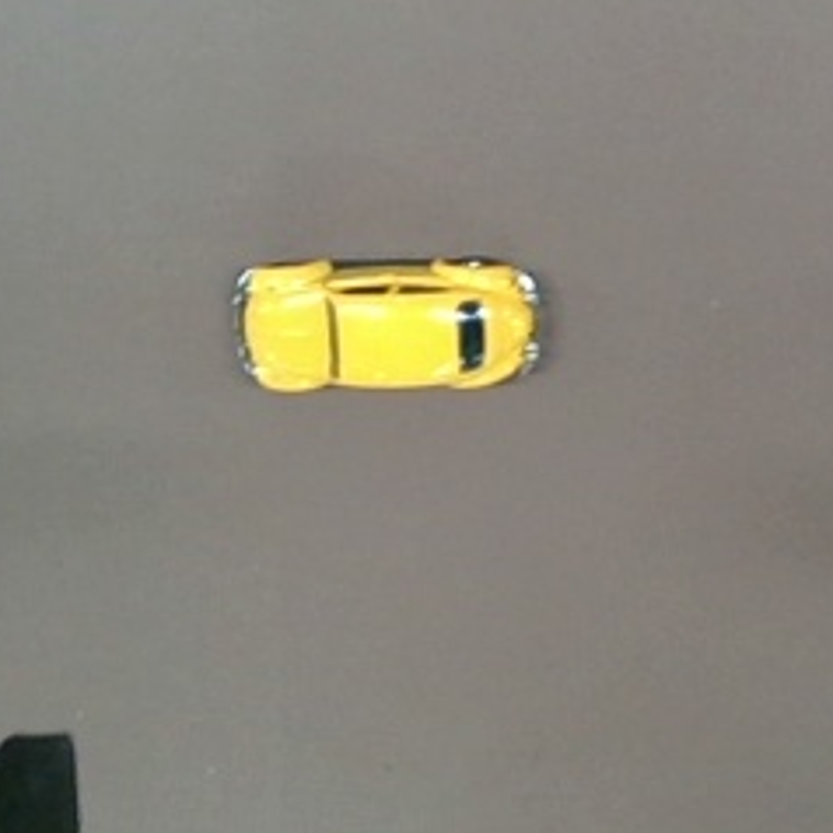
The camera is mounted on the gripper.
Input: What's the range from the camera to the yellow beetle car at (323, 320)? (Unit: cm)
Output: 48.1 cm
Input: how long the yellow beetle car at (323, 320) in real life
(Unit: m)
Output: 0.110 m
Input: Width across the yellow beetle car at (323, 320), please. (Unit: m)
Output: 0.046 m
